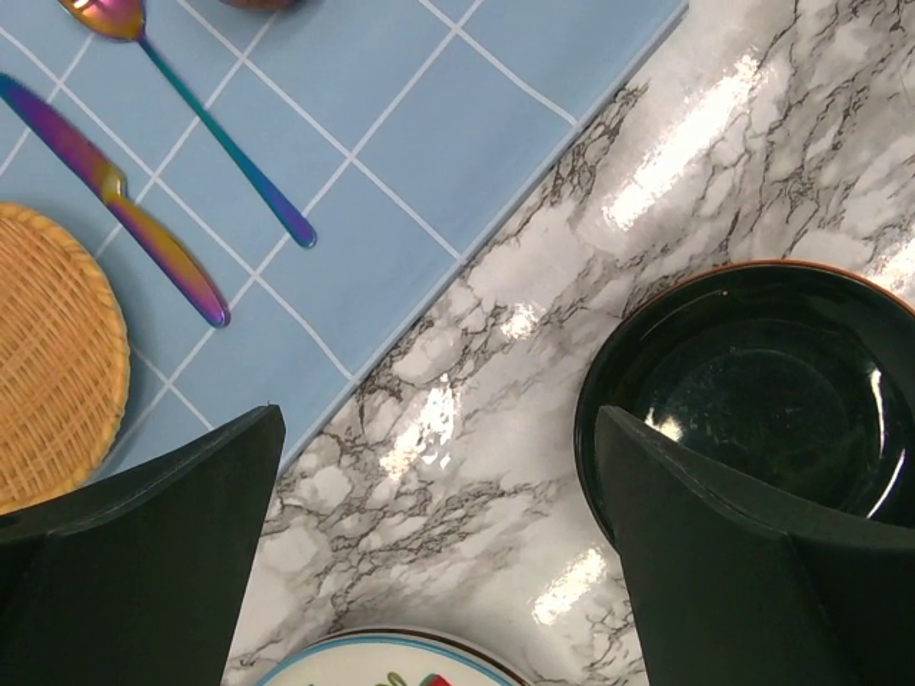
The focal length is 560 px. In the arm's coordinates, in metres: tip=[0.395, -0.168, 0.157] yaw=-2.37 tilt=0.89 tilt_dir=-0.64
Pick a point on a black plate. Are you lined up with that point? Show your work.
Black plate: pixel (774, 368)
Going straight down, the gripper lands at: (500, 387)
Error right in the picture ≈ 0.121 m
Error up in the picture ≈ 0.011 m
Picture right, in the arm's axes = (cos(yaw), sin(yaw)) = (cos(-2.37), sin(-2.37)) = (-0.717, -0.697)
Picture up, in the arm's axes = (-sin(yaw), cos(yaw)) = (0.697, -0.717)
Move = error right · picture right + error up · picture up = 0.121 · (-0.717, -0.697) + 0.011 · (0.697, -0.717) = (-0.079, -0.092) m
Target = tip + move = (0.395, -0.168) + (-0.079, -0.092) = (0.316, -0.260) m
Distance to move = √((-0.079)² + (-0.092)²) = 0.121 m
Lined up (within 0.02 m)? 0.121 ≥ 0.02, so no
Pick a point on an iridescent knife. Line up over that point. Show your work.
Iridescent knife: pixel (77, 153)
Going straight down, the gripper lands at: (500, 387)
Error right in the picture ≈ -0.240 m
Error up in the picture ≈ 0.132 m
Picture right, in the arm's axes = (cos(yaw), sin(yaw)) = (cos(-2.37), sin(-2.37)) = (-0.717, -0.697)
Picture up, in the arm's axes = (-sin(yaw), cos(yaw)) = (0.697, -0.717)
Move = error right · picture right + error up · picture up = -0.240 · (-0.717, -0.697) + 0.132 · (0.697, -0.717) = (0.264, 0.073) m
Target = tip + move = (0.395, -0.168) + (0.264, 0.073) = (0.659, -0.095) m
Distance to move = √(0.264² + 0.073²) = 0.274 m
Already lined up (within 0.02 m)? 0.274 ≥ 0.02, so no
